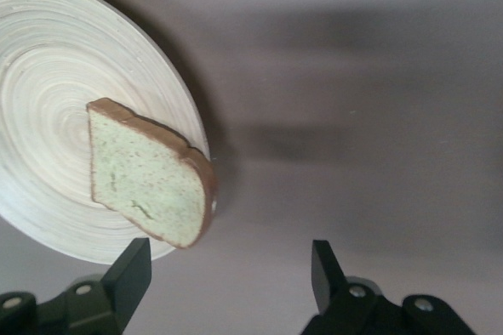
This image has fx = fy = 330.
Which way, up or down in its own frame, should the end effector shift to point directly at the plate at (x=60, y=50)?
up

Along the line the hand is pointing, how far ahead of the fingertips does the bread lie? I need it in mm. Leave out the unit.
138

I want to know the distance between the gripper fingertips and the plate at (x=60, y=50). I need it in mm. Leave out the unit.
260

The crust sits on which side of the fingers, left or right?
left

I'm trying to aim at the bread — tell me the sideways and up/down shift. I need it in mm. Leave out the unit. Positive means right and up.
-84, +3

